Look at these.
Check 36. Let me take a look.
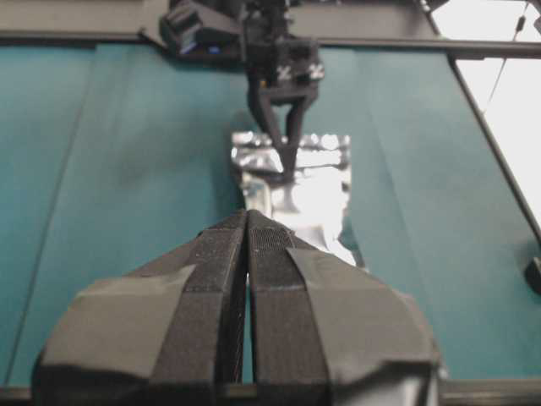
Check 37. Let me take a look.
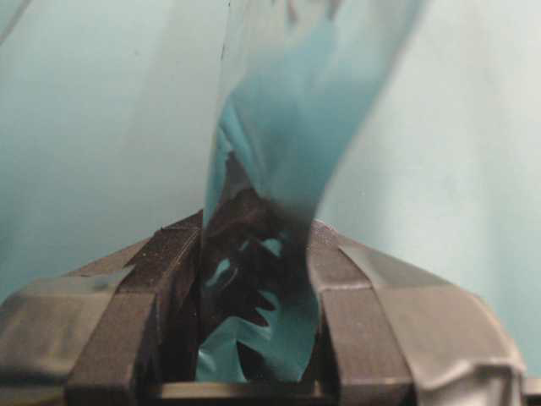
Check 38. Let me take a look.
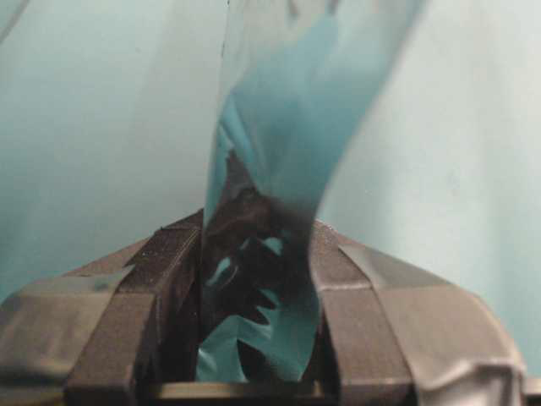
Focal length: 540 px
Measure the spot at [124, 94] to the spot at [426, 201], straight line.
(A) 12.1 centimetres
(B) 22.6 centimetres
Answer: A
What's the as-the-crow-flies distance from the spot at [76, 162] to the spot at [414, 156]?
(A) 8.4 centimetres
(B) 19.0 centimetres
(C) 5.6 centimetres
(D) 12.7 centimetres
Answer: D
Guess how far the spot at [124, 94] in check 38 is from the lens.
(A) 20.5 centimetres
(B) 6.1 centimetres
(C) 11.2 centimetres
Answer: A
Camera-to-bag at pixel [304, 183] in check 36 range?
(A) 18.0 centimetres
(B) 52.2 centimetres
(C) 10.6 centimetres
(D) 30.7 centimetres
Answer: B
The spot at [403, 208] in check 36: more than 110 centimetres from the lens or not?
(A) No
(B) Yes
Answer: A
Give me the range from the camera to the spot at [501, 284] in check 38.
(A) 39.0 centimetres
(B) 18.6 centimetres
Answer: B
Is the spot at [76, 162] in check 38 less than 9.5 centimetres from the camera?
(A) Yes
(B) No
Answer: B
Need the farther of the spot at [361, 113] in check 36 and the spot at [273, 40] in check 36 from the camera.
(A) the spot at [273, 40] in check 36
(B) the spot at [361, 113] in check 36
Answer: B
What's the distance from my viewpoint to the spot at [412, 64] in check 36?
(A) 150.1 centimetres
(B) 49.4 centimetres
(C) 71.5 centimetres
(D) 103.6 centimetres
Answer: C
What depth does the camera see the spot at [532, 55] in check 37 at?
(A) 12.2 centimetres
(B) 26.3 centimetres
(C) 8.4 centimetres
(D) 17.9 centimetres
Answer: B
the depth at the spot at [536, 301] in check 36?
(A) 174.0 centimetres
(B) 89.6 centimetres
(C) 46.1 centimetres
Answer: C
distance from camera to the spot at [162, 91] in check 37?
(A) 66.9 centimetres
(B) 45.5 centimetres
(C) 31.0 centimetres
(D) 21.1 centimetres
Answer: D
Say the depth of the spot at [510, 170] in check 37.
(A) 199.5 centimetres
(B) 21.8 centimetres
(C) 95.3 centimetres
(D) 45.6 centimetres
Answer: B
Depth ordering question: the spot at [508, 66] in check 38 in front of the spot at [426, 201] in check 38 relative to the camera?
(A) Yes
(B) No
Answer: B
